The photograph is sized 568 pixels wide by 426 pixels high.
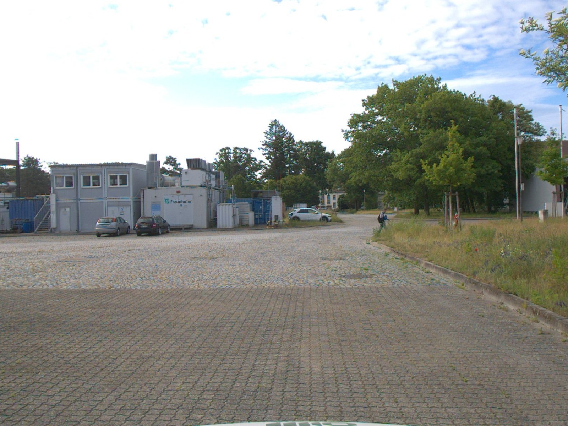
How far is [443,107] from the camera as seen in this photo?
62347 mm

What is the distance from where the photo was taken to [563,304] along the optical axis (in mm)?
7404

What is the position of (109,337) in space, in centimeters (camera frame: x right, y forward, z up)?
(-215, 705, -146)

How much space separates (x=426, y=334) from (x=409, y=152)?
58.0m

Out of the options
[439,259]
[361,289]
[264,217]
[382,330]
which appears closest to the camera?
[382,330]

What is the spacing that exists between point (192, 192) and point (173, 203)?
1967mm

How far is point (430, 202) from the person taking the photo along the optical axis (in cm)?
7622

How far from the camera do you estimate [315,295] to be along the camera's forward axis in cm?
1014

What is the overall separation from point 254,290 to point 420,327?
422 cm

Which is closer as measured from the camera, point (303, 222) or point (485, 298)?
point (485, 298)

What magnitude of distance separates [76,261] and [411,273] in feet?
36.4

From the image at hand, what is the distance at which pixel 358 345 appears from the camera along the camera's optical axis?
6.48 m

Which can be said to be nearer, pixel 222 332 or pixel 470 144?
pixel 222 332

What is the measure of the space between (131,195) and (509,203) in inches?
1776

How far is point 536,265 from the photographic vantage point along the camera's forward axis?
33.3 ft

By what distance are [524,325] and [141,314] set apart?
5.39 meters

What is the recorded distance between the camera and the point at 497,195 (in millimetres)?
68668

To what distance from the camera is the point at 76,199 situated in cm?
5105

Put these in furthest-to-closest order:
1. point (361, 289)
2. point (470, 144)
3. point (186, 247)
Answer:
1. point (470, 144)
2. point (186, 247)
3. point (361, 289)

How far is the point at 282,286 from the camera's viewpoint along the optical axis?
447 inches

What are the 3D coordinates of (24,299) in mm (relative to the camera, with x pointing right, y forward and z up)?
(-4602, 10147, -1455)

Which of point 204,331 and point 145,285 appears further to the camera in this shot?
point 145,285

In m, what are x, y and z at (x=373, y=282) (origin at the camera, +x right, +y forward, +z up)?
(1.85, 11.83, -1.36)
